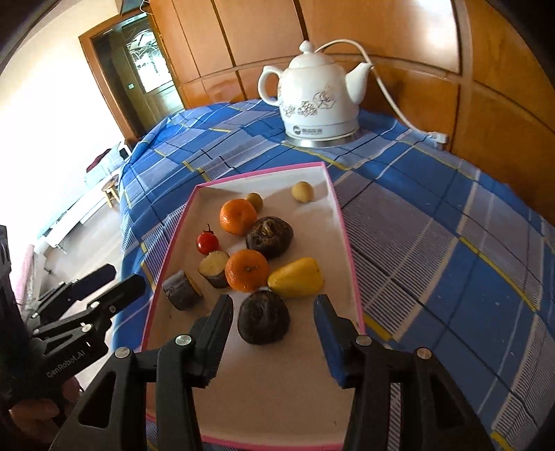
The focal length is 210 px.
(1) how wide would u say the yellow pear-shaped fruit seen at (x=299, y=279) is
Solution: 1.2 inches
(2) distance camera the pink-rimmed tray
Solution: 5.3 inches
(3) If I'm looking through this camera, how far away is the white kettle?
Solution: 10.9 inches
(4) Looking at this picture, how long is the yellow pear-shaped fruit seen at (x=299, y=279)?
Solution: 1.7 inches
